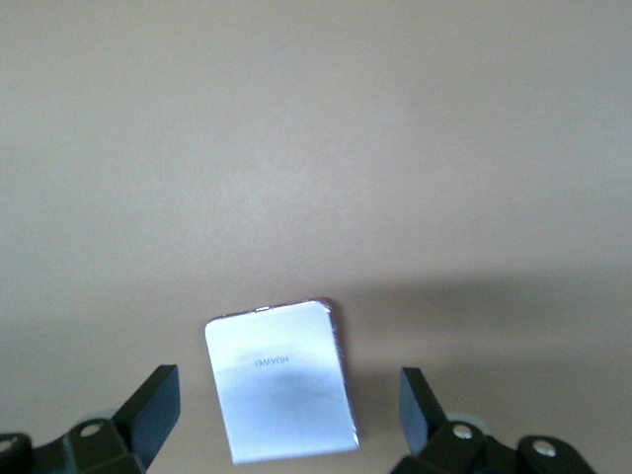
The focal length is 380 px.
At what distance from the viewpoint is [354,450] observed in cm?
22.5

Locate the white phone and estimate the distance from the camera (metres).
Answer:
[280,380], 0.218 metres

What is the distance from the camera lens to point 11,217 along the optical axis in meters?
0.256

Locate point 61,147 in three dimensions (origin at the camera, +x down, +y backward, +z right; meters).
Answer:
(-0.060, -0.252, -0.171)

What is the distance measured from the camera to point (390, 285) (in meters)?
0.224

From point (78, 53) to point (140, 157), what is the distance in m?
0.084

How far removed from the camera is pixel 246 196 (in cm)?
23.6

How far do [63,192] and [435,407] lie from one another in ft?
0.848

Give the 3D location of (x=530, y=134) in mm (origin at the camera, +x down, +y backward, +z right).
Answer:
(-59, -215, 120)

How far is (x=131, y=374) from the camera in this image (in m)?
0.244

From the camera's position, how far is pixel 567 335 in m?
0.211

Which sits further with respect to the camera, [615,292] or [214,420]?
[214,420]

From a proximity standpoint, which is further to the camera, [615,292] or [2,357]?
[2,357]

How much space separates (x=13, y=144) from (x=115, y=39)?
3.92 inches

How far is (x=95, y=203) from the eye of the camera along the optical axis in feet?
0.814

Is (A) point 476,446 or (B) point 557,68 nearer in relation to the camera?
(A) point 476,446

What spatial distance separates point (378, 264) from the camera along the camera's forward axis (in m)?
0.225

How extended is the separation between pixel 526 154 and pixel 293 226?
14.0cm
